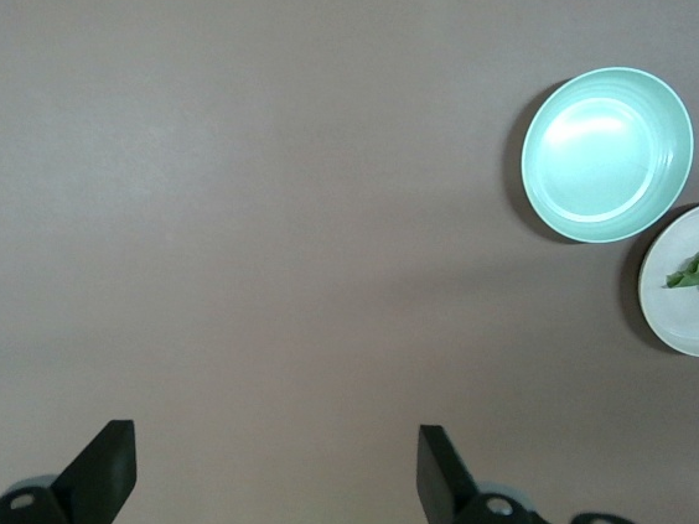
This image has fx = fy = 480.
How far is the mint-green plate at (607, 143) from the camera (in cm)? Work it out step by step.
Actual size ≈ 19.7 cm
Edges: (607, 68), (607, 240)
Size in the image = 240 − 68 = 172 px
Depth = focal length × actual size / size in the image = 480 × 19.7 / 172 = 55.0 cm
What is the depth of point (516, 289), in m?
0.606
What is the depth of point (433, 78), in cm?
55.9
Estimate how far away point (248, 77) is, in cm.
55.8
